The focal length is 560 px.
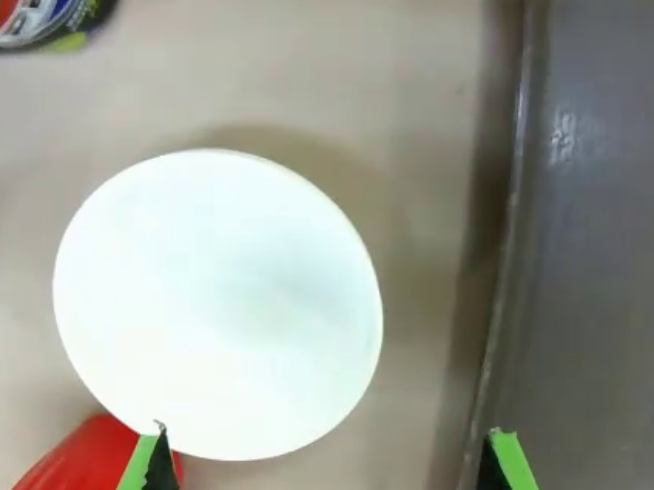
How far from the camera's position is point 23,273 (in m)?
0.231

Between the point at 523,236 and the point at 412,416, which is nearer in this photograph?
the point at 523,236

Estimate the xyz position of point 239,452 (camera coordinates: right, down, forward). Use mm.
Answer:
(-32, 75, 191)

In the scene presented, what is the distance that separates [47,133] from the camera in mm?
210

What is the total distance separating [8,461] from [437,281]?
0.257 meters

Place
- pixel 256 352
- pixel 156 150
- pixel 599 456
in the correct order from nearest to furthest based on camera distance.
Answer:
pixel 256 352, pixel 156 150, pixel 599 456

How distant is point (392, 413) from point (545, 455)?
7.9 cm

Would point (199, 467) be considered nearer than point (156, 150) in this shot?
No

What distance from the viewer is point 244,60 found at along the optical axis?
199 millimetres

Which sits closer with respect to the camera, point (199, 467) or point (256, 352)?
point (256, 352)

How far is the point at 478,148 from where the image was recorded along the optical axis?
0.669 ft

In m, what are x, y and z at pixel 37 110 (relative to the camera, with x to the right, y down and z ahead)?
(-0.119, -0.058, 0.207)

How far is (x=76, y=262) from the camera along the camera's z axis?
6.78 inches

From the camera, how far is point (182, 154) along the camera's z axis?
6.23 inches

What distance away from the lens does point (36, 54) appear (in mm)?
200

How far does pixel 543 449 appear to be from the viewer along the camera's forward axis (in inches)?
9.45

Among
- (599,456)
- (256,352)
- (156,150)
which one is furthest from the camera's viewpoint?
(599,456)

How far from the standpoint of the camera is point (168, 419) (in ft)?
0.629

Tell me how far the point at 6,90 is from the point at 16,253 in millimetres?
74

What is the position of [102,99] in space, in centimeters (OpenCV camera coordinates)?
(-8.8, -5.9, 20.5)

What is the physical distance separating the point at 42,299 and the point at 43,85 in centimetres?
9.7

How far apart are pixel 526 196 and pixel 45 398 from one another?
243mm

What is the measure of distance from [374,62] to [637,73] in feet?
0.335
